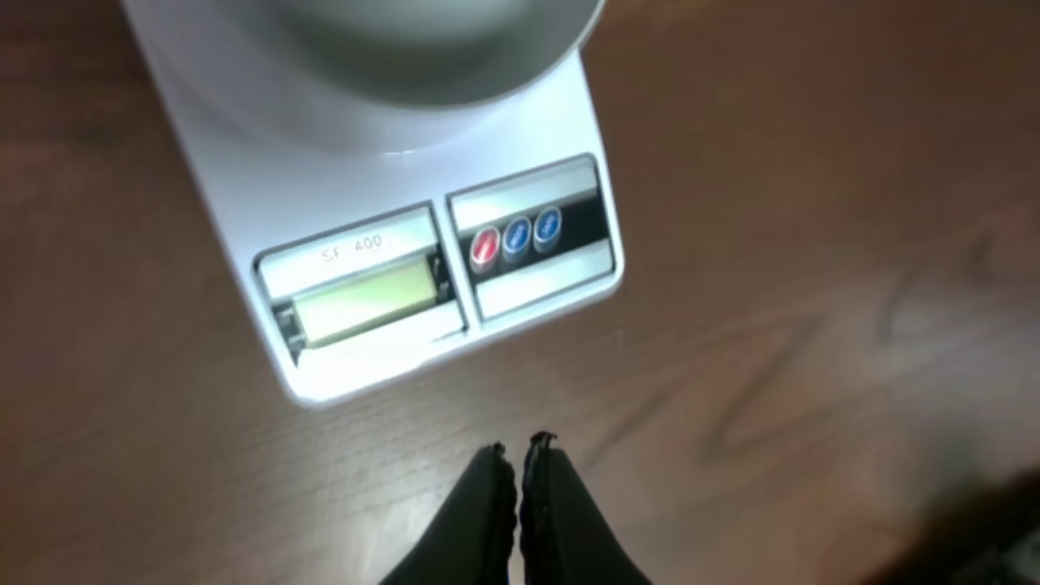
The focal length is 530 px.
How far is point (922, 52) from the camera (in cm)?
31.9
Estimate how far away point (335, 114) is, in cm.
17.4
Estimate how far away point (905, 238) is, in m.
0.33
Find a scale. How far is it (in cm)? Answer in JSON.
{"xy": [416, 221], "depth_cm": 20.3}
